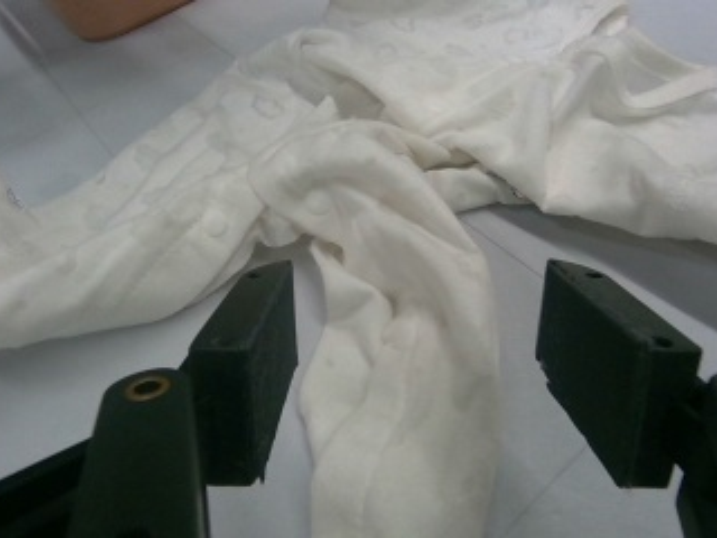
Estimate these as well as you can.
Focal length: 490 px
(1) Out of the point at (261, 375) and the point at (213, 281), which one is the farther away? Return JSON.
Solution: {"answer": "point at (213, 281)"}
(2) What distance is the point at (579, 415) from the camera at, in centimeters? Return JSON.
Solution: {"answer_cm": 8.2}
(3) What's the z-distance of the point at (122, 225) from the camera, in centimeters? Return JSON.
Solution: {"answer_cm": 17.9}
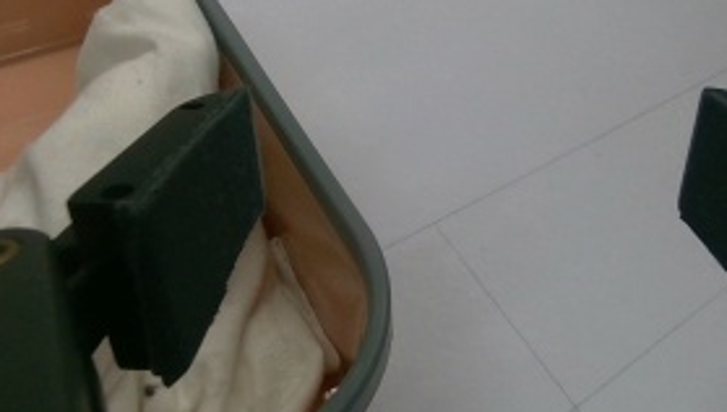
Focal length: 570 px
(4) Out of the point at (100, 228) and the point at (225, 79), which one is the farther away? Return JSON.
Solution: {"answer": "point at (225, 79)"}
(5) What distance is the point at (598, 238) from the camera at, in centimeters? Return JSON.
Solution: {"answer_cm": 24.3}
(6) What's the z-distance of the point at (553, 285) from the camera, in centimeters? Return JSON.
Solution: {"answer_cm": 23.1}
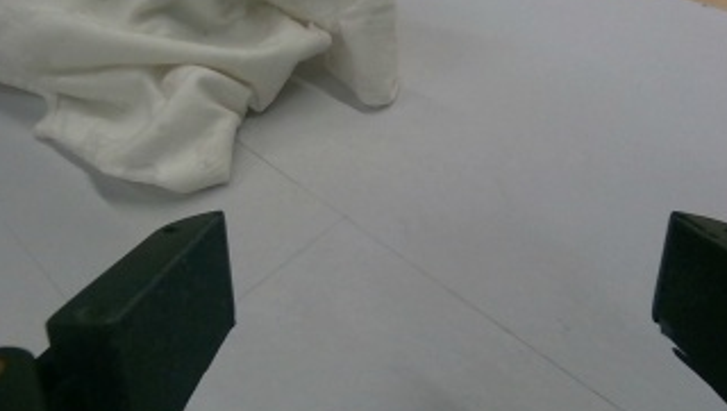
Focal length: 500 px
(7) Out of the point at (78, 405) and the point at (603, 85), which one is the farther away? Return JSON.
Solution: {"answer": "point at (603, 85)"}
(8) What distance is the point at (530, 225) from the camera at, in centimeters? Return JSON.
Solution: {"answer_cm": 19.3}
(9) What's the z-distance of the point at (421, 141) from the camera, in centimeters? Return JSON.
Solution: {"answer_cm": 22.9}
